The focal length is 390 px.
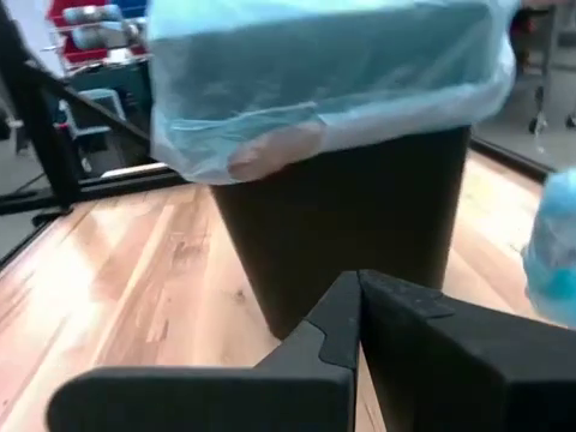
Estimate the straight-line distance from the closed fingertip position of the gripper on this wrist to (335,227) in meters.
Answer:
0.134

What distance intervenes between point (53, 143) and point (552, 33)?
3.453 m

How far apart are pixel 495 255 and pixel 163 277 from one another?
35.7 centimetres

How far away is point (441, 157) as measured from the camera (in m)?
0.225

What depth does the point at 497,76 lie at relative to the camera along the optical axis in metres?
0.214

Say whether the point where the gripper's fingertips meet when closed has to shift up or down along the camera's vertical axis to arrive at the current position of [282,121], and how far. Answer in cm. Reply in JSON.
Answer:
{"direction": "up", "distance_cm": 6.7}

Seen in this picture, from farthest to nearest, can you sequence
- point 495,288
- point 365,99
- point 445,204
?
point 495,288
point 445,204
point 365,99

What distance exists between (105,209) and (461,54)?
0.633 meters

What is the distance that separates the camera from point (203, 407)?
0.036 m

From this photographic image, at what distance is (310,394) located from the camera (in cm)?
3.5

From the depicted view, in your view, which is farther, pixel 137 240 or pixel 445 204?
pixel 137 240

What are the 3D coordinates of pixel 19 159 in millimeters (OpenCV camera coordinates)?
(-2076, -443, 3183)

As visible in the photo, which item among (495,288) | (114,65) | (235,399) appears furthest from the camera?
(114,65)

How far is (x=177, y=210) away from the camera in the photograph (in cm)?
62.6

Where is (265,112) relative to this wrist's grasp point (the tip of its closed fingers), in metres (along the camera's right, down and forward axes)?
(-0.031, -0.073, 0.093)

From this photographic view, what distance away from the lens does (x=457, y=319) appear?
0.207 ft

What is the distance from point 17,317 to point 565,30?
3877 millimetres

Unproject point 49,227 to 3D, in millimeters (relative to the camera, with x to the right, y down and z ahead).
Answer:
(-374, 18, 642)

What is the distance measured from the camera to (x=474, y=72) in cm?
20.7

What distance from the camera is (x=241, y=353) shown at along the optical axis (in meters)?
0.318

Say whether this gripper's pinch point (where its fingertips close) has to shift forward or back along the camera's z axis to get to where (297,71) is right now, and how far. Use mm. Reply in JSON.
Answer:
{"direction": "forward", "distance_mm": 88}

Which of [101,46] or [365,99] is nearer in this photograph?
[365,99]

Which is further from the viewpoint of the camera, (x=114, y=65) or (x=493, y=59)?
(x=114, y=65)

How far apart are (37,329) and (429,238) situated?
0.379 m

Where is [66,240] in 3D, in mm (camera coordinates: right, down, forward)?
(-317, 36, 585)

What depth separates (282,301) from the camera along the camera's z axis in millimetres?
286

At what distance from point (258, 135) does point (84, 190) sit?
2.122 feet
